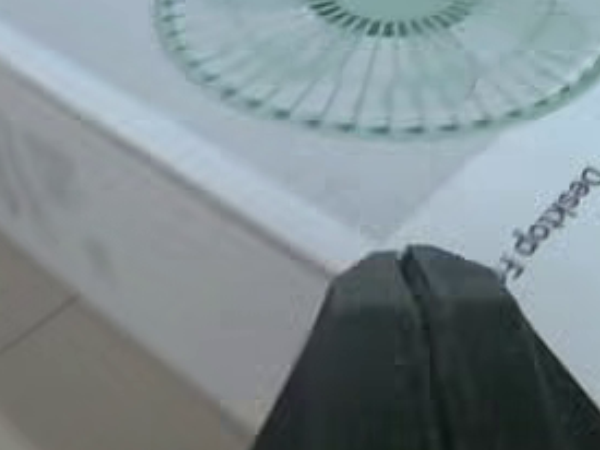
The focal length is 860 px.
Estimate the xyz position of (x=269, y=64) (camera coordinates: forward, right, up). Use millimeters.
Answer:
(179, -6, 34)

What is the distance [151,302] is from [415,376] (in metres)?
0.151

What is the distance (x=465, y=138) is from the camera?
0.519ft

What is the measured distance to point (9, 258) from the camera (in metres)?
0.263

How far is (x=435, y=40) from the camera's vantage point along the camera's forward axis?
18.2 cm

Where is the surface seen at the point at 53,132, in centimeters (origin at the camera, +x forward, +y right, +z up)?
(18.9, -5.3, 2.0)

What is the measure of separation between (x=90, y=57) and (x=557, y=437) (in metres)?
0.148

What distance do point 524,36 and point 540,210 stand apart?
0.179 ft

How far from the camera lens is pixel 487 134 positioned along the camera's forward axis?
0.519 feet

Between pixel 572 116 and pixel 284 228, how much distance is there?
61mm

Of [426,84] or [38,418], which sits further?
[38,418]

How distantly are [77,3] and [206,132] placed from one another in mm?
61

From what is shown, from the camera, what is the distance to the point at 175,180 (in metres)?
0.160

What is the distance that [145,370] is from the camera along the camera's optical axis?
0.230 metres

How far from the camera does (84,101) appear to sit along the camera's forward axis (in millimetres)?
174

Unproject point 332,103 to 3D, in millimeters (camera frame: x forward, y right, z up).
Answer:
(167, 7, 24)

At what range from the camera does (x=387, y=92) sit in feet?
0.556

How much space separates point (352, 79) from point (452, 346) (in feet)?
0.360

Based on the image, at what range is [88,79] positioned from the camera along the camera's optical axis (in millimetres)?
180
